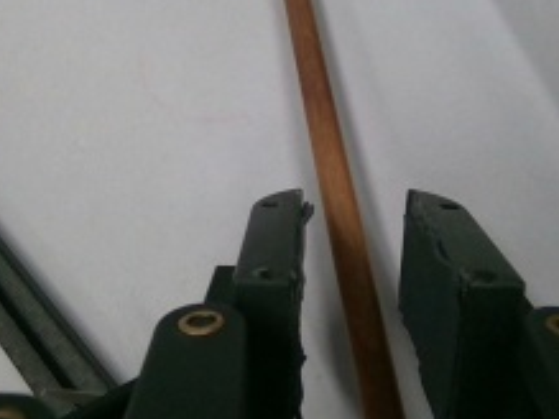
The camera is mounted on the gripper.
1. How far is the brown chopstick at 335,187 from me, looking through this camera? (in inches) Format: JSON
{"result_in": 5.0}
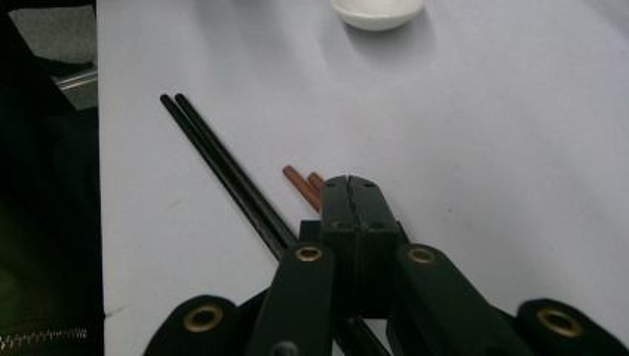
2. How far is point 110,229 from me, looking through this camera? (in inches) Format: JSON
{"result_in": 5.1}
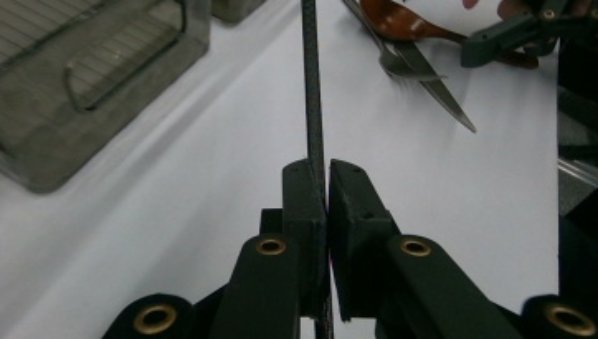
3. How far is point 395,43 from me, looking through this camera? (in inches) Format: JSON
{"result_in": 12.1}
